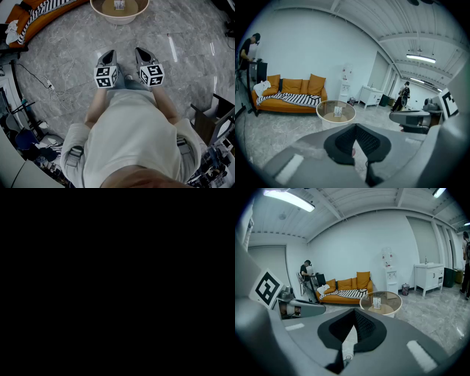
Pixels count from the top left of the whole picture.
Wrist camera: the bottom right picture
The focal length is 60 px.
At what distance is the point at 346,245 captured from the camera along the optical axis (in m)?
1.580

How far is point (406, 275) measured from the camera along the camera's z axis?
3.841ft

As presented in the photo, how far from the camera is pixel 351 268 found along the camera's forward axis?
169.5 cm

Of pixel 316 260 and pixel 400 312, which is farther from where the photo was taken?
pixel 316 260

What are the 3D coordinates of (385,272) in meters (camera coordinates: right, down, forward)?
(0.748, -0.221, 1.146)

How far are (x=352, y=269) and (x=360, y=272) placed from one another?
25.9 centimetres

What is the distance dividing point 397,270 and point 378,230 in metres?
1.241

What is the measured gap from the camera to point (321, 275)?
205.1 centimetres

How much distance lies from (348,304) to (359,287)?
0.546 metres

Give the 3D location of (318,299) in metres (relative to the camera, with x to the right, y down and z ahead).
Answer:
(-1.080, 0.543, 1.609)

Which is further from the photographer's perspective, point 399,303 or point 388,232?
point 388,232

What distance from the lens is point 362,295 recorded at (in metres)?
1.136

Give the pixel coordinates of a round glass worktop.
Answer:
(399, 306)

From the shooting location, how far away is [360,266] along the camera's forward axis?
1.595 metres

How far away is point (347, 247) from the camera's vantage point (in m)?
1.589

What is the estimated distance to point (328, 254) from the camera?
1.874m

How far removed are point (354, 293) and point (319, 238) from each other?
261.7cm

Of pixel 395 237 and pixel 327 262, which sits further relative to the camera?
pixel 327 262
